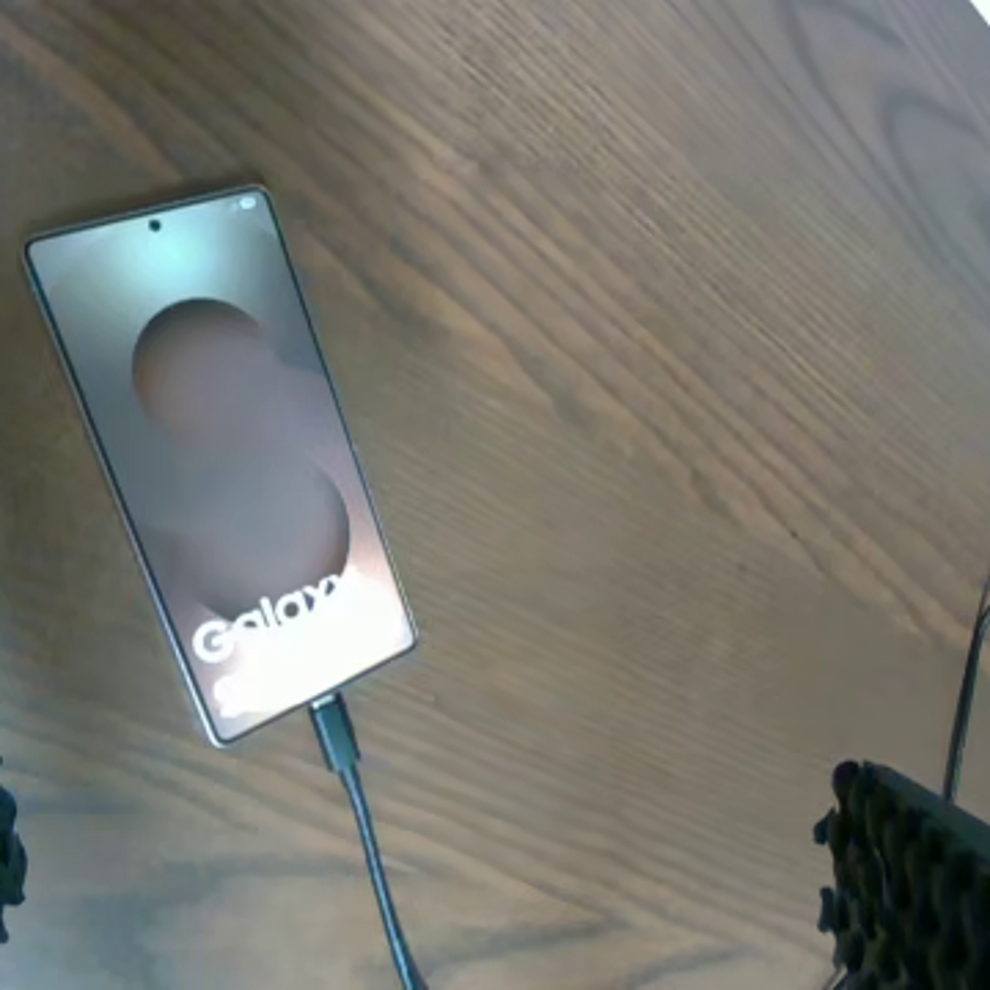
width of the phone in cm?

7.5

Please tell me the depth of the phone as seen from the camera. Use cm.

26.7

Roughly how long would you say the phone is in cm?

16.0

